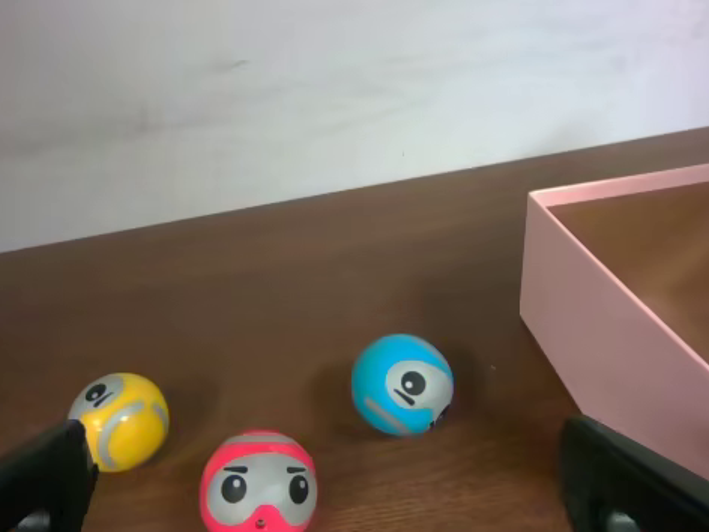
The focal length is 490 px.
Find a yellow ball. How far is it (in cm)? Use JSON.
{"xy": [119, 408], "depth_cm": 27.6}
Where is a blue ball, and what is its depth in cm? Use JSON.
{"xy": [403, 377], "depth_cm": 26.3}
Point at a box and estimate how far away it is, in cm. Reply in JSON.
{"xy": [666, 275], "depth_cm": 35.6}
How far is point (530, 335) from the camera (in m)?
0.351
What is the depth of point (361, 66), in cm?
54.4
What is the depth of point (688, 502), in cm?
6.2
